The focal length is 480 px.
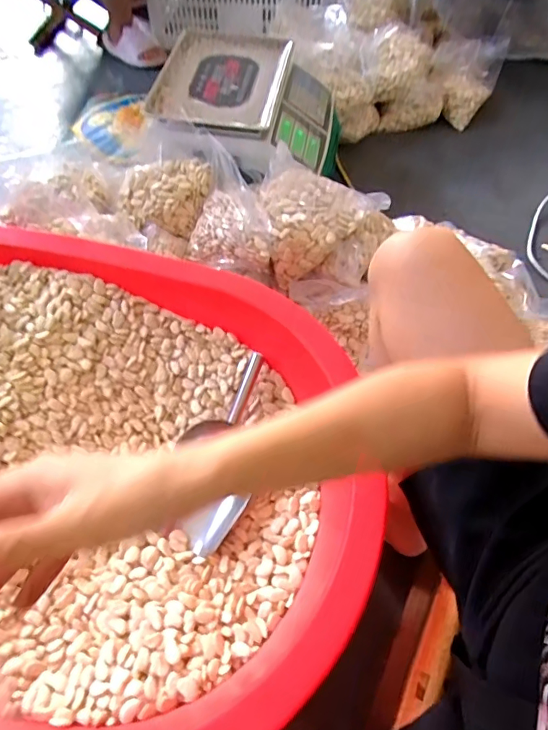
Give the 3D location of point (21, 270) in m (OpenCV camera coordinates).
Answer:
(-0.370, -0.138, 0.699)

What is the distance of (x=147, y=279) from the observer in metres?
0.669

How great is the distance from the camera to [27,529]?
0.702ft

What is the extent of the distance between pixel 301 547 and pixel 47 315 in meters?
0.456

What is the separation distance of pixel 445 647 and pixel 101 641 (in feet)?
1.199

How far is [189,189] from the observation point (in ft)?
2.621

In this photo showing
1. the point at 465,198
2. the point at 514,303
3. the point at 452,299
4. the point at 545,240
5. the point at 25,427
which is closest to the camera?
the point at 452,299

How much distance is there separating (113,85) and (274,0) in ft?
1.682

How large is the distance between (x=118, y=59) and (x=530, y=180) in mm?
1207

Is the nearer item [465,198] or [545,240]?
[545,240]

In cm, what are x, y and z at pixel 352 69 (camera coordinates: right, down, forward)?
(18.0, -67.7, 109.7)

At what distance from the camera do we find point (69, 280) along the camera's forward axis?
2.244 feet

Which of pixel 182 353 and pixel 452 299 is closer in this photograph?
pixel 452 299

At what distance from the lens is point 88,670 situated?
51.4 cm

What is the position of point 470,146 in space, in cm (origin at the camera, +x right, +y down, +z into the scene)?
(49.5, -55.1, 121.3)

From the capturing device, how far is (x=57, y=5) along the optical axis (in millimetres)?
1434

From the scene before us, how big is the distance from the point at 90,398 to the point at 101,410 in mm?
22

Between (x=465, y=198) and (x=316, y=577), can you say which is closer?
(x=316, y=577)

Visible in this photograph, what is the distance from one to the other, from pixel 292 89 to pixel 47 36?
104.3cm

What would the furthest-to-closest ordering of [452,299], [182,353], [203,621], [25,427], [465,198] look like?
[465,198] → [182,353] → [25,427] → [203,621] → [452,299]

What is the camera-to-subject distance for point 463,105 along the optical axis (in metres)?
1.198

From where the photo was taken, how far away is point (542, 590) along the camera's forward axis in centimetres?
36.8

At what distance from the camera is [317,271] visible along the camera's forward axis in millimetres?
799
